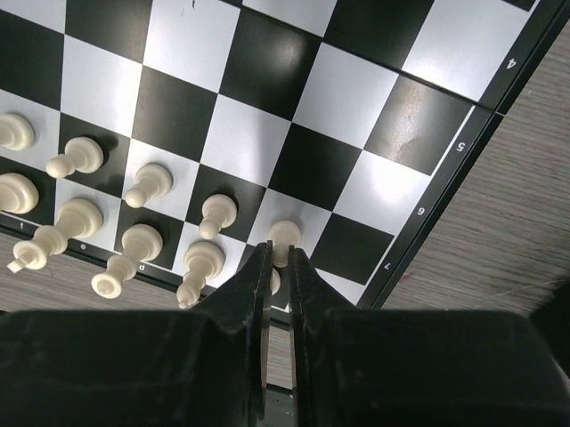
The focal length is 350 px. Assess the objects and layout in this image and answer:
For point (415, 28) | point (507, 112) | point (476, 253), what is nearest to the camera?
point (415, 28)

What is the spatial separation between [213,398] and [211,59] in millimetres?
121

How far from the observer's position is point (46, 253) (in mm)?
138

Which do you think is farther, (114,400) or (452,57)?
(452,57)

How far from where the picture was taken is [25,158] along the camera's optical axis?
0.160 m

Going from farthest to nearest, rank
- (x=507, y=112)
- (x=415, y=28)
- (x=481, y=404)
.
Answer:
(x=507, y=112), (x=415, y=28), (x=481, y=404)

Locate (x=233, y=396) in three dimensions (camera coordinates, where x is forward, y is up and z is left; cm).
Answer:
(6.2, -3.3, 0.9)

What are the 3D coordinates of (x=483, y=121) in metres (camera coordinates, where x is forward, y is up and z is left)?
(0.136, 0.036, -0.077)

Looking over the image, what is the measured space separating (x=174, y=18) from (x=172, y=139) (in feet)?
0.152

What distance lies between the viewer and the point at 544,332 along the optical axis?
0.593 ft

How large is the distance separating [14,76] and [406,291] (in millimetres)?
213

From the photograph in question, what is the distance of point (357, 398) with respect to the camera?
0.108 feet

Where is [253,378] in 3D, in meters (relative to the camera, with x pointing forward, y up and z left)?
(0.075, -0.036, 0.007)

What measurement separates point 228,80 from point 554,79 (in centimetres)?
13.3

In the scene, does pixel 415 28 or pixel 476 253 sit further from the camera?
pixel 476 253

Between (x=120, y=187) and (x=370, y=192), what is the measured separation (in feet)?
0.377

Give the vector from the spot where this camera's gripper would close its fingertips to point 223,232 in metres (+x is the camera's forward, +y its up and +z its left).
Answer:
(0.019, 0.009, 0.027)

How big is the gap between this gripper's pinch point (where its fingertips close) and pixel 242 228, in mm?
27

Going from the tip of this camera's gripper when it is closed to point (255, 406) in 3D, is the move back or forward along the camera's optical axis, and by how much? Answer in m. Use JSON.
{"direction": "back", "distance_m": 0.068}

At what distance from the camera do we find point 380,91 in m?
0.134

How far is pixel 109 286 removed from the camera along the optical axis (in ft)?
0.460

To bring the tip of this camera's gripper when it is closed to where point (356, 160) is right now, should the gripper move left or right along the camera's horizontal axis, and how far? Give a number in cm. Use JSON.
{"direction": "right", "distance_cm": 3.2}

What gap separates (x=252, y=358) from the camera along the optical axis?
0.243ft

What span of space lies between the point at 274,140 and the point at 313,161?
1.9 cm

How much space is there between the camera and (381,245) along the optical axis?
6.47 inches

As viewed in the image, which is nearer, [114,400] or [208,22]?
[114,400]

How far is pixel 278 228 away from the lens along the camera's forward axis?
0.517 feet
